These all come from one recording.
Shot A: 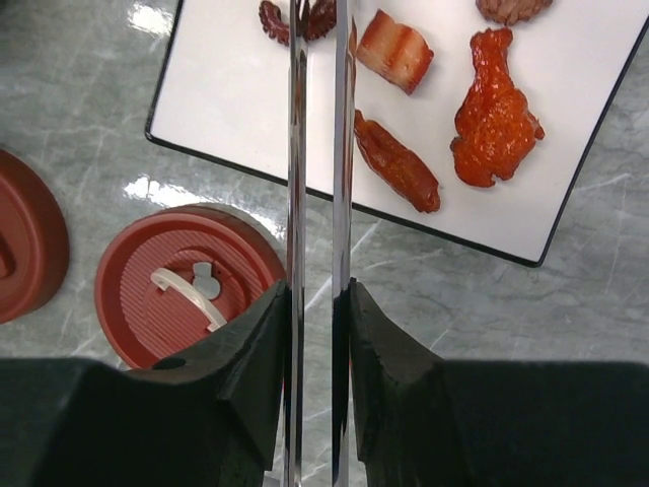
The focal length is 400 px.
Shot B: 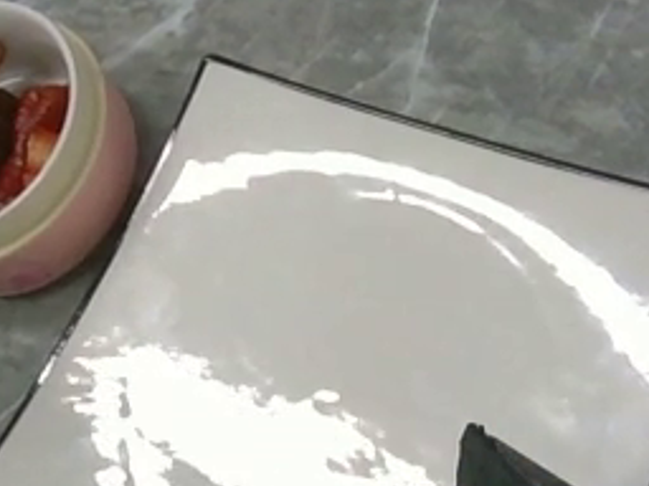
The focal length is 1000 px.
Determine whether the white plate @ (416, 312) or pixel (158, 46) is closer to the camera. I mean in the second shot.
the white plate @ (416, 312)
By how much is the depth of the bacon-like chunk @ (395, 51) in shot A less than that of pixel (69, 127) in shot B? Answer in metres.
0.187 m
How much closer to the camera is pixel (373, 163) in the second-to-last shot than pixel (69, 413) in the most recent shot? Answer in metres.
0.169 m
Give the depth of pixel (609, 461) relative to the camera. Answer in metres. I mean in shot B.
0.314 m
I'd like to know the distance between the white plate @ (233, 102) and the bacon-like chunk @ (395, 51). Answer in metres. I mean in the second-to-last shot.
0.084 m
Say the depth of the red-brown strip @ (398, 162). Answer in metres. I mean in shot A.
0.191 m
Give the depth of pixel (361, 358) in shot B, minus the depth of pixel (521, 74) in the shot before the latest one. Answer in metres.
0.158 m
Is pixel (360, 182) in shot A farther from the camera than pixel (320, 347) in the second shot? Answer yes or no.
no
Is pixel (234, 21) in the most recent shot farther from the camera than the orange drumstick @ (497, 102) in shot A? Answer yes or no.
yes
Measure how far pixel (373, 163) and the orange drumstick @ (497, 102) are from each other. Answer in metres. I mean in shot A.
0.062 m
